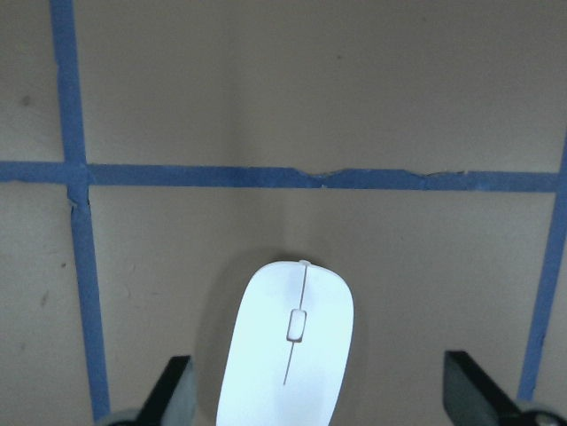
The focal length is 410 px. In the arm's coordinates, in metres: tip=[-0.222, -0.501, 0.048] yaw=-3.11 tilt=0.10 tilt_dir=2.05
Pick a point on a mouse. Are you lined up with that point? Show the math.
Mouse: pixel (292, 335)
Where the gripper would land: (306, 318)
Gap right in the image ≈ -0.006 m
Gap up in the image ≈ -0.008 m
Image right, in the arm's axes = (cos(yaw), sin(yaw)) = (cos(-3.11), sin(-3.11)) = (-1.000, -0.032)
Image up, in the arm's axes = (-sin(yaw), cos(yaw)) = (0.032, -1.000)
Move = gap right · image right + gap up · image up = -0.006 · (-1.000, -0.032) + (-0.008) · (0.032, -1.000) = (0.006, 0.008) m
Goal = tip + move = (-0.222, -0.501) + (0.006, 0.008) = (-0.216, -0.493) m
Distance to move = √(0.006² + 0.008²) = 0.010 m
Lined up (within 0.02 m)? 0.010 < 0.02, so yes
